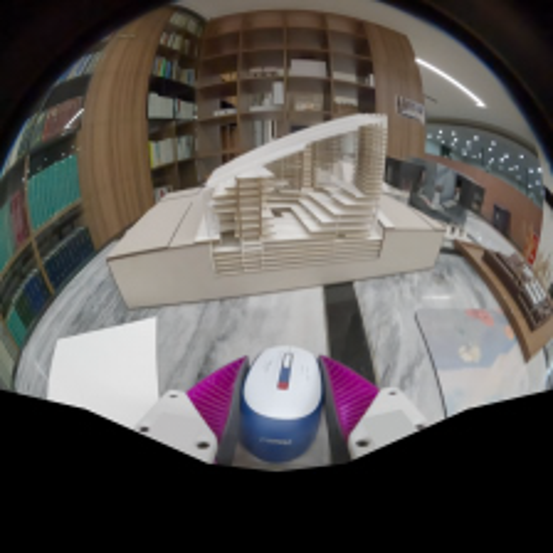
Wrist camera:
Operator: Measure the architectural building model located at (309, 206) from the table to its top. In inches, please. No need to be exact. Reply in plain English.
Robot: I'd say 9 inches.
